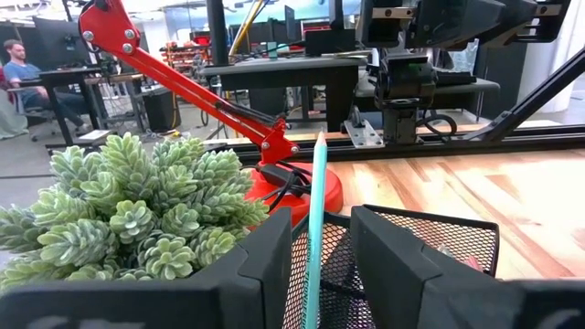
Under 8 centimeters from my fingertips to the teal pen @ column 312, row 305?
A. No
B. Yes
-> B.
